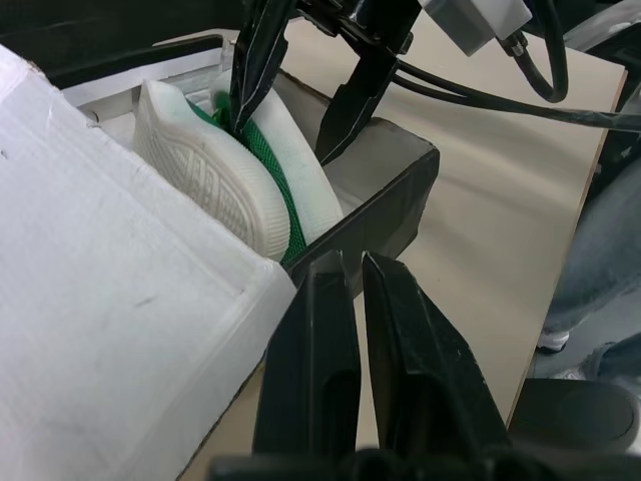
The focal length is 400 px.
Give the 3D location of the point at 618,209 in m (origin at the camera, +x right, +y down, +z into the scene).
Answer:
(0.504, -0.054, 0.663)

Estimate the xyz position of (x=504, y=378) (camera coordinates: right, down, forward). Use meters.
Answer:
(0.091, 0.068, 0.195)

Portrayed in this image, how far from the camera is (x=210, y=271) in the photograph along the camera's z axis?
0.104m

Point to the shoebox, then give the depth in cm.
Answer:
[391,200], 18.3 cm

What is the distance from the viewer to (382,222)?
0.600ft

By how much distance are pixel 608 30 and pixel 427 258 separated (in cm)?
96.6

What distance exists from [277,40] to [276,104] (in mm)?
33

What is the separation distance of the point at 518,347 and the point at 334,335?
180 mm

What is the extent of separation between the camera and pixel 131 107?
0.237 metres

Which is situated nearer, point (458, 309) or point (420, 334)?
point (420, 334)

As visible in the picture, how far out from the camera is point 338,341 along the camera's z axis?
0.064 meters

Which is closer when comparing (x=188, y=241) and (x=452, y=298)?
(x=188, y=241)

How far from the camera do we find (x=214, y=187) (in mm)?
160

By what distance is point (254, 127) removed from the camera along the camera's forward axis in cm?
19.0

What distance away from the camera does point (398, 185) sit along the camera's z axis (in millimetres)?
182

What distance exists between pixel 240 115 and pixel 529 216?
0.214 m

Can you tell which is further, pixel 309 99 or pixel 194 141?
pixel 309 99

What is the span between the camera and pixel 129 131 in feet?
0.768
